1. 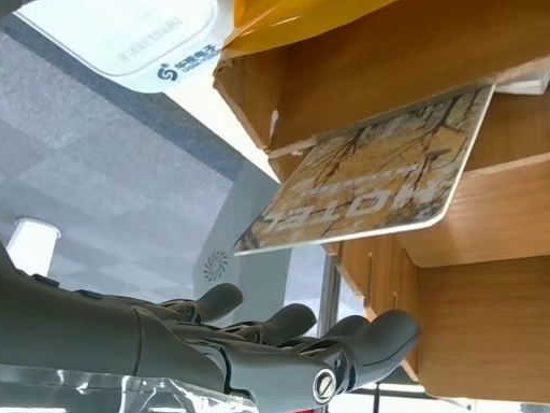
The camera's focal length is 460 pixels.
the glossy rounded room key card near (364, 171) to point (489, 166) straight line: 43 mm
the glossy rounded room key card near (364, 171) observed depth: 114 mm
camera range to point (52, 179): 2247 mm
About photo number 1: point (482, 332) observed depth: 206 mm
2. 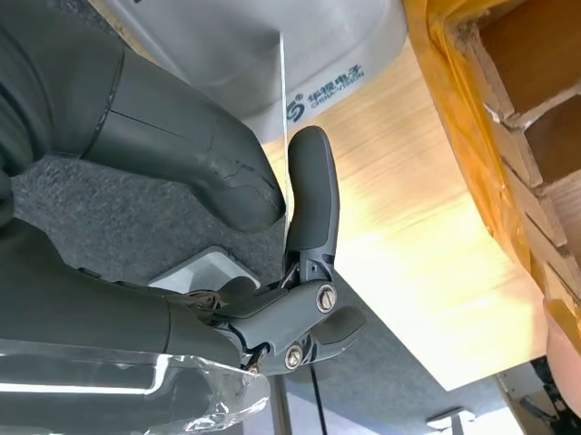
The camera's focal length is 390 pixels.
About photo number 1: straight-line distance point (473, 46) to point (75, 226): 2924 mm
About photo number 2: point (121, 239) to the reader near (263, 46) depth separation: 1153 mm
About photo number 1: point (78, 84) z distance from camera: 1560 mm
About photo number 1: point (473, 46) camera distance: 123 mm
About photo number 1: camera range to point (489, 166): 132 mm
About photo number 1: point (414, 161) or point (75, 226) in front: Point (414, 161)
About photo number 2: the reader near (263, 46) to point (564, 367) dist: 513 mm
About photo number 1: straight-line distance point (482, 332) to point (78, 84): 1616 mm
